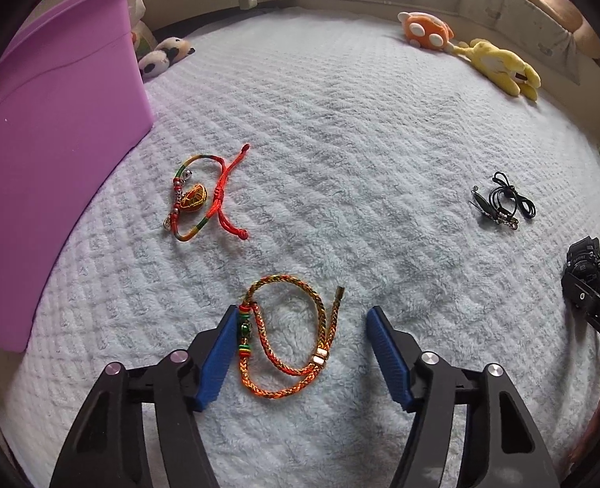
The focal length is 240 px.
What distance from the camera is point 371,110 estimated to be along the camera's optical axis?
19.2 centimetres

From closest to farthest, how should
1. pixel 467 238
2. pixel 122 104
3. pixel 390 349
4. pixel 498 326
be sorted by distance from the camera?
1. pixel 390 349
2. pixel 498 326
3. pixel 467 238
4. pixel 122 104

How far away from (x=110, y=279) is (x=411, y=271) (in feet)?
0.63

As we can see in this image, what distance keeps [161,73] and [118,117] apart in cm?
25.8

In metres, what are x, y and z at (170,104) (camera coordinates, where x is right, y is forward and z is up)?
(-0.160, 0.229, 0.172)

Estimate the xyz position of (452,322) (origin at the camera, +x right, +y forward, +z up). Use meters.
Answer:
(0.082, 0.106, -0.042)

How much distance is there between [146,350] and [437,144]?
263mm

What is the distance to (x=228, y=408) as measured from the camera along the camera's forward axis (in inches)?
3.57

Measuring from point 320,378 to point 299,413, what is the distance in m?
0.02

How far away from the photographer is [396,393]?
0.07 meters

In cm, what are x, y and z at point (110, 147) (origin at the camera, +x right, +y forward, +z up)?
(-18.3, 16.4, 9.4)

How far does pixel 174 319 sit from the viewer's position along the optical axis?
11.4cm

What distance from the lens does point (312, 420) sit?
3.49 inches

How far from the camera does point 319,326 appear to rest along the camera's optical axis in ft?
0.36

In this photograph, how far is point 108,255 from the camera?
5.31 inches

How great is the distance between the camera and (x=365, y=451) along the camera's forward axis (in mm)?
79

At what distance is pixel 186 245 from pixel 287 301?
0.234 feet

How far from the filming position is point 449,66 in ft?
1.00

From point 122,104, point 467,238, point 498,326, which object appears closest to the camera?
point 498,326

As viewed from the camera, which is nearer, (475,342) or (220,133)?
(475,342)

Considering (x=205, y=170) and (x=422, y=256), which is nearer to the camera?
(x=422, y=256)

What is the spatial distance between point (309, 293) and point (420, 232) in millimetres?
76

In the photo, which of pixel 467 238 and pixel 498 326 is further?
pixel 467 238
